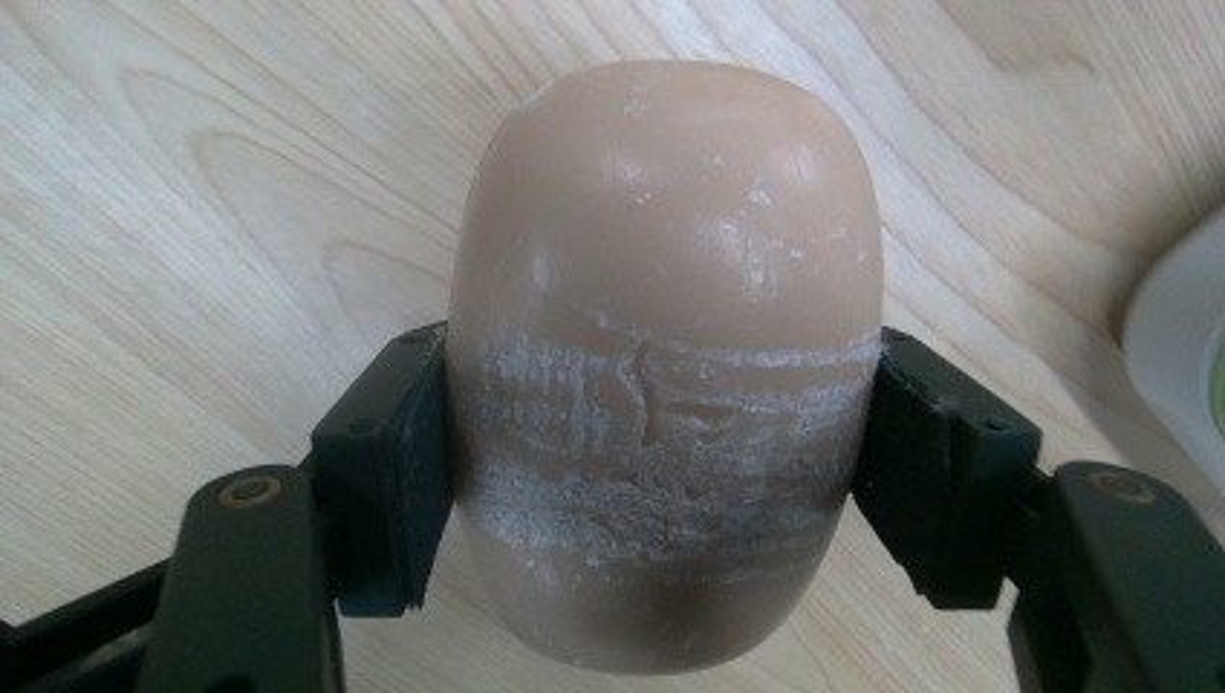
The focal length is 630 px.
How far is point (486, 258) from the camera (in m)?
0.065
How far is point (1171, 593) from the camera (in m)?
0.051
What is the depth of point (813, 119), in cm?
6.5
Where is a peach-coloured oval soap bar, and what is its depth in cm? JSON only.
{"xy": [665, 333], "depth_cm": 6.0}
